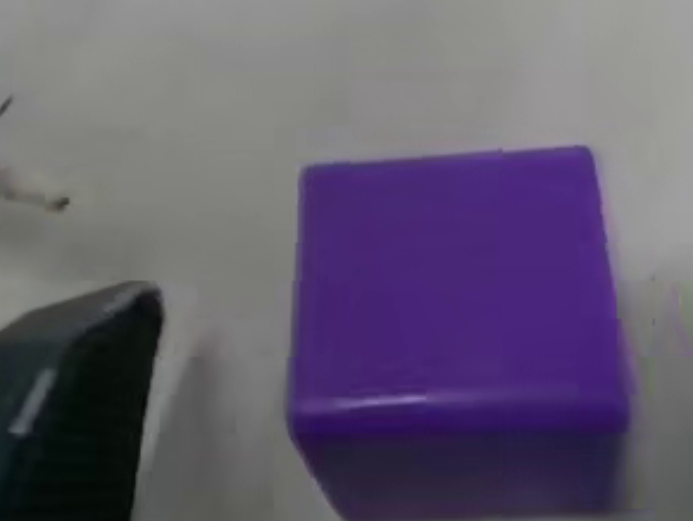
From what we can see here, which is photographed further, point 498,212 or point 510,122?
point 510,122

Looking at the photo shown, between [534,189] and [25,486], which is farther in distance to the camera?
[534,189]

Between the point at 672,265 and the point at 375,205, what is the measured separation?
0.125 ft

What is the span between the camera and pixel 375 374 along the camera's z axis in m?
0.08

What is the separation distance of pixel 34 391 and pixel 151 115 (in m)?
0.07

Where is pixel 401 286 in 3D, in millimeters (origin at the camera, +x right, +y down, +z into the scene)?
(5, 2, 86)

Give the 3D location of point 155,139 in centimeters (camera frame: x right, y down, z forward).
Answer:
(-2.7, -1.7, 13.1)

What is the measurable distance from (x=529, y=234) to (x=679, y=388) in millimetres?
28

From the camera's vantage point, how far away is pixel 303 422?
0.264 feet

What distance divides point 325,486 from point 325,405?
0.01 meters

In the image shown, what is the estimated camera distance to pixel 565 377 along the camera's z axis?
0.256ft

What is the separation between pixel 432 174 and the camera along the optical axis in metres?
0.09

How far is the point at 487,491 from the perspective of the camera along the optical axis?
9.1 cm

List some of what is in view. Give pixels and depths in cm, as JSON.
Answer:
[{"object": "purple block", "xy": [458, 327], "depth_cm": 8.3}]

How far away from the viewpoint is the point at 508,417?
79 millimetres

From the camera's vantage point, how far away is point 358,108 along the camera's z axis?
0.13m

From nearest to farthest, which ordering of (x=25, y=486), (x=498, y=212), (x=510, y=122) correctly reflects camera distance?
(x=25, y=486) < (x=498, y=212) < (x=510, y=122)

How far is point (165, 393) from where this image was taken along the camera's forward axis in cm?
11.0
